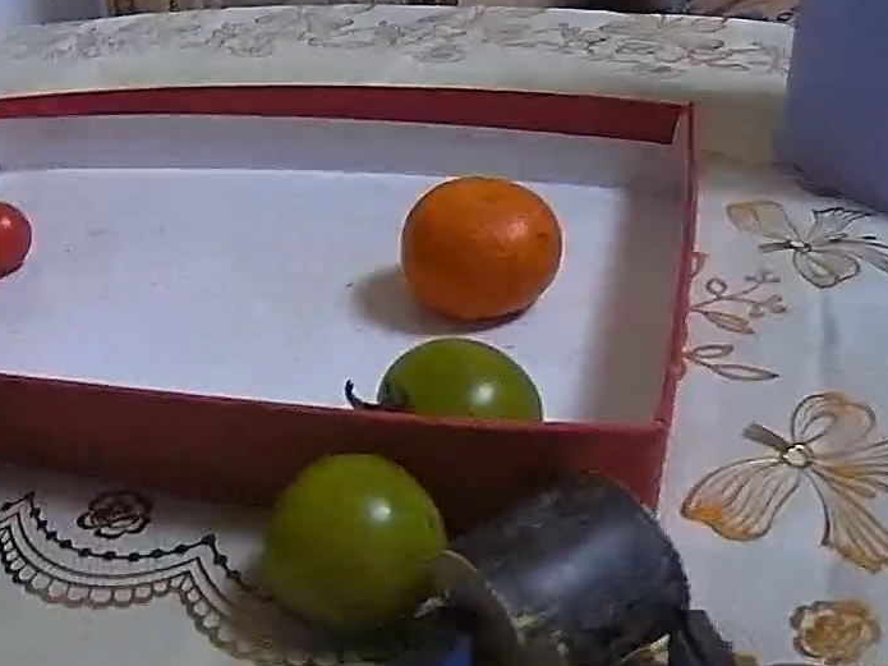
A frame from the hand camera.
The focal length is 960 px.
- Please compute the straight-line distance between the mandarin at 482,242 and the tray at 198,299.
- 96 millimeters
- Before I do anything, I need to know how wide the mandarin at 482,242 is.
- 44 millimeters
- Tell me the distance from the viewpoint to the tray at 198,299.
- 279 millimeters
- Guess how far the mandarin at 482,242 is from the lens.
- 253 millimeters
